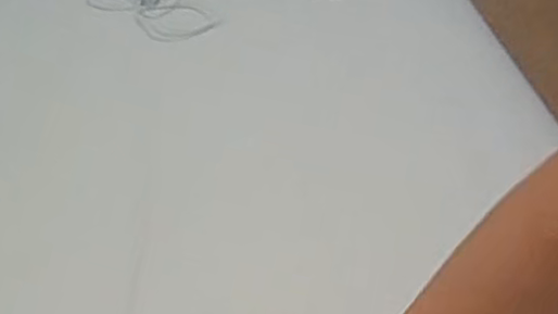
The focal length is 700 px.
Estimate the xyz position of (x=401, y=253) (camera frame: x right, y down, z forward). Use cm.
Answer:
(15.7, 12.7, 93.6)

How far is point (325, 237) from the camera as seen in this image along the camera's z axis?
936mm

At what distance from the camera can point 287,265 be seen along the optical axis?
92.7cm

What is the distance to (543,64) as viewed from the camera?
189.0cm

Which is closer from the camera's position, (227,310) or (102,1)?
(227,310)

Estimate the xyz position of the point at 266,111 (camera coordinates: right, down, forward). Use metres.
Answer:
(-0.018, -0.060, 0.931)

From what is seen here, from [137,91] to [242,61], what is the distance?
0.144 meters

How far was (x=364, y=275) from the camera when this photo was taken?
0.926 metres

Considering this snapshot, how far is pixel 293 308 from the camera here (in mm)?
904

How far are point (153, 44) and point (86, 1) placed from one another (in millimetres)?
153

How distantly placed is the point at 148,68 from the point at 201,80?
72mm

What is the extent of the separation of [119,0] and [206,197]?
0.301m

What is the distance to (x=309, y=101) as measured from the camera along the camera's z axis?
0.936 m

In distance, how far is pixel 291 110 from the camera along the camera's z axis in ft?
3.066

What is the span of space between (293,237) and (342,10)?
321mm

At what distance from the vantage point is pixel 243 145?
93.6 cm

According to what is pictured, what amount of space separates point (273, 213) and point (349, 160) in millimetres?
123

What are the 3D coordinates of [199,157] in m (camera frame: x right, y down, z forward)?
(-0.108, 0.000, 0.931)

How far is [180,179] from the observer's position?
0.926m
